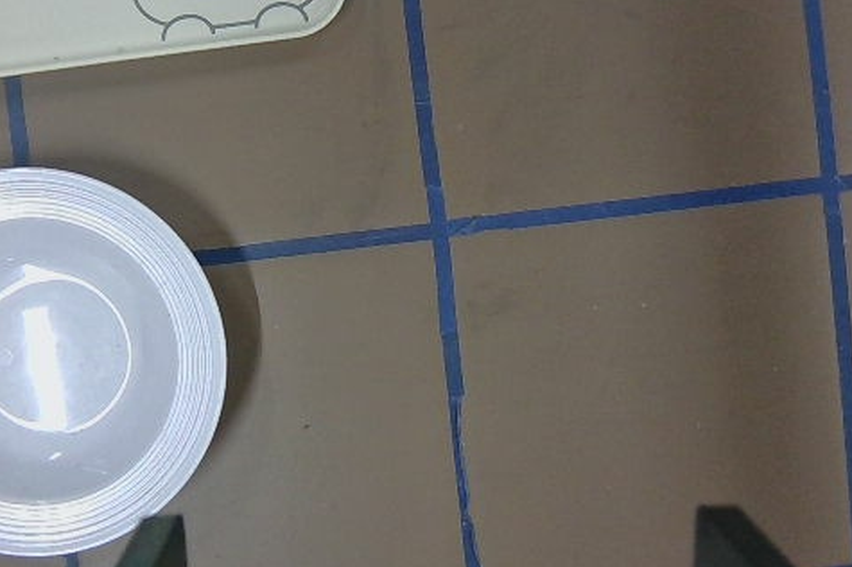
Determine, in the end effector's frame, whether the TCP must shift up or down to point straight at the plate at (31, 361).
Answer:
Go down.
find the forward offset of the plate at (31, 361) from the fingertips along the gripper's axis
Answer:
Approx. 0.335 meters.
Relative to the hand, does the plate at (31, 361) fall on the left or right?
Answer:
Should be left.
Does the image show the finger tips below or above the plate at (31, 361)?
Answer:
The finger tips appear below the plate at (31, 361) in the image.
